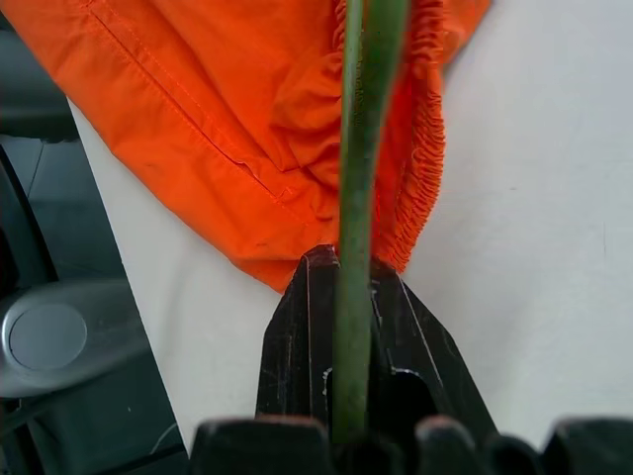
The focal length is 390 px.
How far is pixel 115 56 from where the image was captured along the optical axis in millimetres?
167

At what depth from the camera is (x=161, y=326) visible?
173mm

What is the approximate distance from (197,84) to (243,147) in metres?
0.04

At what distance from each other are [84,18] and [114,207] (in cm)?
8.2

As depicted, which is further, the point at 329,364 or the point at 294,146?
the point at 294,146

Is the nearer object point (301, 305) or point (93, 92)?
point (301, 305)

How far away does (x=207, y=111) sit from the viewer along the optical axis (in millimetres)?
151

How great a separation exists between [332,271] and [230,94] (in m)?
0.10

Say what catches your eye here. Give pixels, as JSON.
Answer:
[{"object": "thin wire", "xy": [357, 198]}]

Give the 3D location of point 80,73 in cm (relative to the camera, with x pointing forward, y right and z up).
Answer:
(16.8, -10.0, 7.1)

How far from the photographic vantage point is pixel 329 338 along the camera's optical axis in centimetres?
6.2

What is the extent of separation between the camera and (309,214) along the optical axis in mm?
140

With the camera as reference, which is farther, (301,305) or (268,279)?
(268,279)

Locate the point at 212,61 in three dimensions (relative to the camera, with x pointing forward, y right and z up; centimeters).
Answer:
(15.2, -3.9, 6.9)

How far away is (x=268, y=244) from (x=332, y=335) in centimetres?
7.7

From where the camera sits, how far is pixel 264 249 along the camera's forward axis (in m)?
0.14

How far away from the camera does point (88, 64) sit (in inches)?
6.59

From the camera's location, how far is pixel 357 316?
66mm
